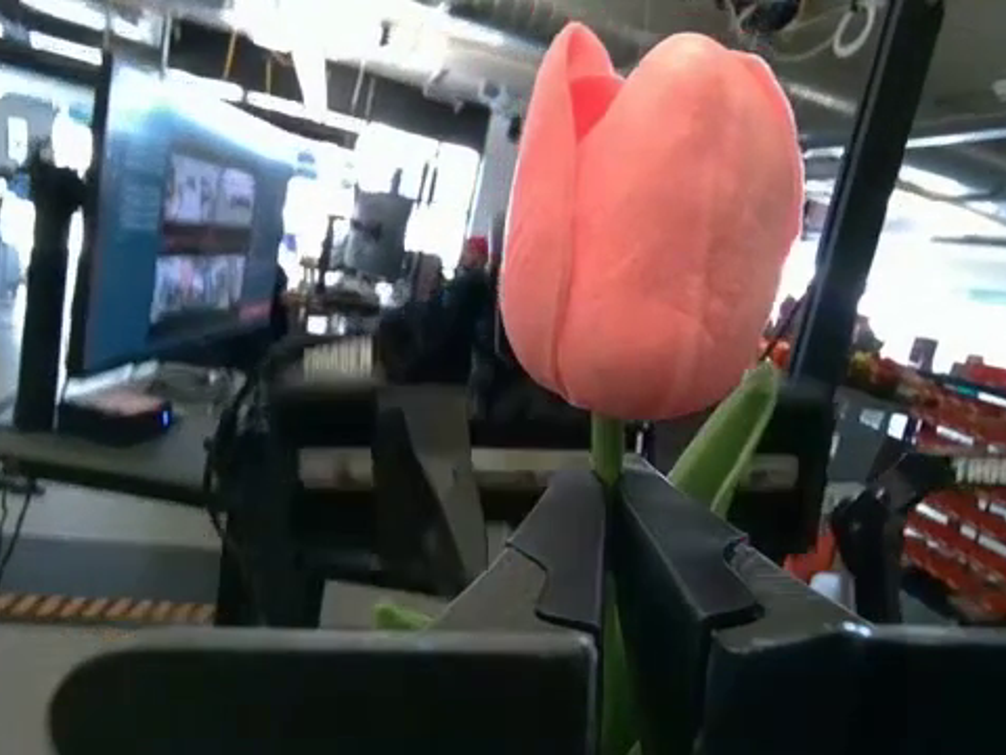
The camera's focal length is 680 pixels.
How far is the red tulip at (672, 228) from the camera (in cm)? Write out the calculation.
True span ≈ 3.8 cm
Opposite edges: (512, 201), (789, 249)
Span in the image = √((789 - 512)² + (249 - 201)²) = 281 px
Depth = focal length × true span / span in the image = 680 × 3.8 / 281 = 9.2 cm
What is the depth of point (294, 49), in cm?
468.9
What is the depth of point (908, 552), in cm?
376.9
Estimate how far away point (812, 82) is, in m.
3.880
